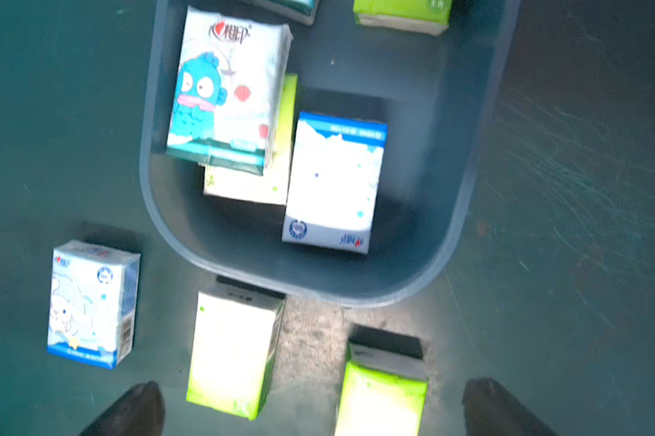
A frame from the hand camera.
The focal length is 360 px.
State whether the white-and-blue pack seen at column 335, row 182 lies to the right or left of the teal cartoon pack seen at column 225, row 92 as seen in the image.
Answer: right
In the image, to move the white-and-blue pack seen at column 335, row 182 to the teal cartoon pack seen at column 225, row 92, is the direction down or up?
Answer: up
